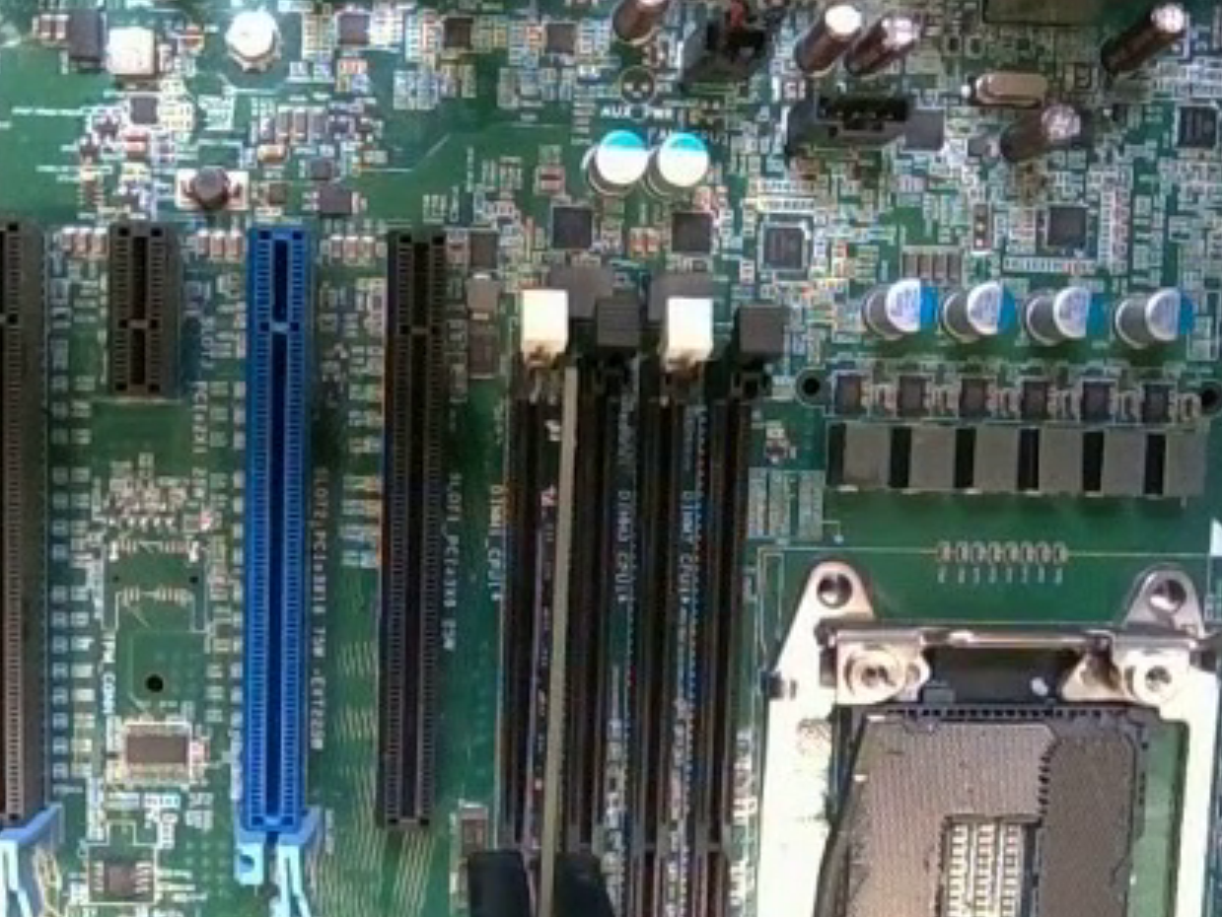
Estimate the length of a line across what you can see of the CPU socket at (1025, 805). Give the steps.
Real size ≈ 7.8 cm
Edge pixels: (759, 792), (1211, 815)
Apparent size = √((1211 - 759)² + (815 - 792)²) = 453 px
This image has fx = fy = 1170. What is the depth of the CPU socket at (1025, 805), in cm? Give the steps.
Distance = focal length × real size / apparent size = 1170 × 7.8 / 453 = 20.1 cm
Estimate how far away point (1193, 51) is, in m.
0.183
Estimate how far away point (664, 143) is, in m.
0.173
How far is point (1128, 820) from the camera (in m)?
0.190
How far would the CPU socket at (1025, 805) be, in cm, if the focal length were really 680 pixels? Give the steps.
Distance = focal length × real size / apparent size = 680 × 7.8 / 453 = 11.7 cm
